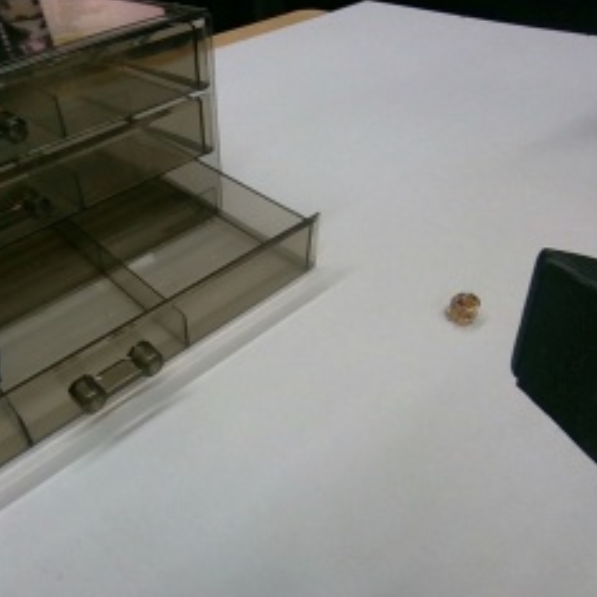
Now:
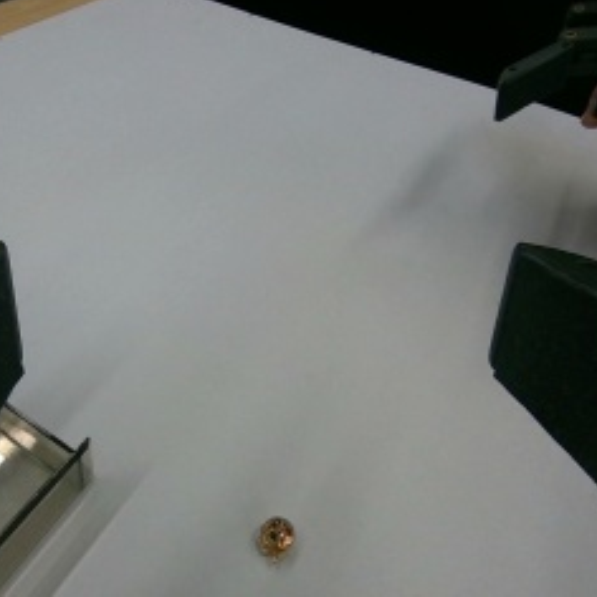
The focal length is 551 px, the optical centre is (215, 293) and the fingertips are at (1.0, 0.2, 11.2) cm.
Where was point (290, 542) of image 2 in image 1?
[476, 311]
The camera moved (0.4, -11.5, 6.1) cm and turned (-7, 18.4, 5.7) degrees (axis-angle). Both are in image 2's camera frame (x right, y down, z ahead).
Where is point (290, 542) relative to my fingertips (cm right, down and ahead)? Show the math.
Match in image 1: (476, 311)
Lens distortion: small
Without the rotation = (476, 311) rotated by (7, -18.4, -5.7) degrees = (280, 229)
Shift in y = 229 - 542 = -313 px
Pixels from centre = 229 - 293 = -64 px
Depth = (focal length * move down - pixels from centre * move ahead) / shift = (551 * (-11.5) - (-64) * 6.1) / (-313) = (-6336.5 - (-390.4)) / (-313) = -5946.1 / (-313) = 19.0 cm
Right of the camera = (x - centre x) * depth / focal length = (290 - 215) * 19.0 / 551 = 2.6 cm
Down from the camera = (y - centre y) * depth / focal length = (542 - 293) * 19.0 / 551 = 8.6 cm
From the fingertips = (right, down, depth) - fingertips = (2.6, 8.6, 19.0) - (1.0, 0.2, 11.2) = (1.6, 8.4, 7.8) cm
Between the fingers? no
